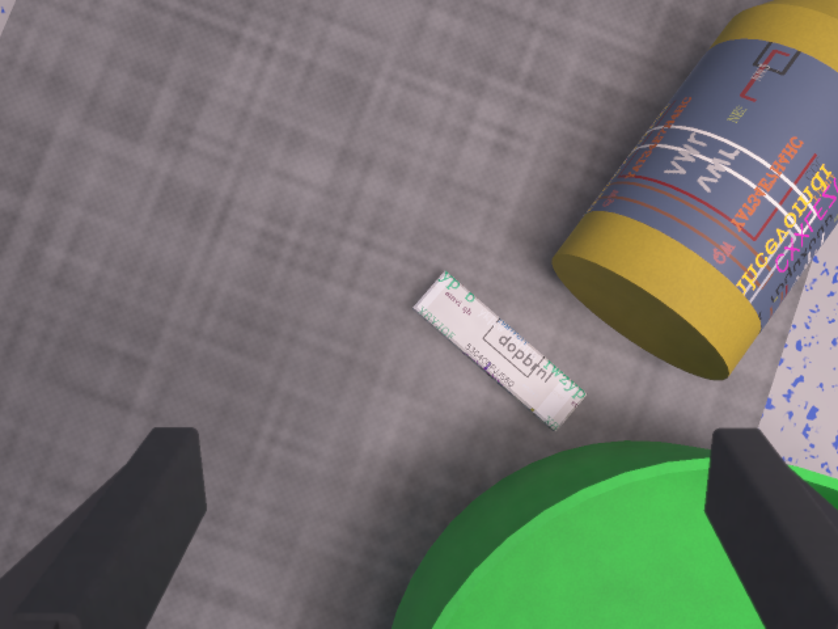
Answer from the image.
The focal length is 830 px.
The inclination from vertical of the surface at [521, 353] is 90°.
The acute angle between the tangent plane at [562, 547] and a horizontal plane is 0°.
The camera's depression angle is 85°.
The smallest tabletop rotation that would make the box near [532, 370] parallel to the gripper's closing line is 41°.
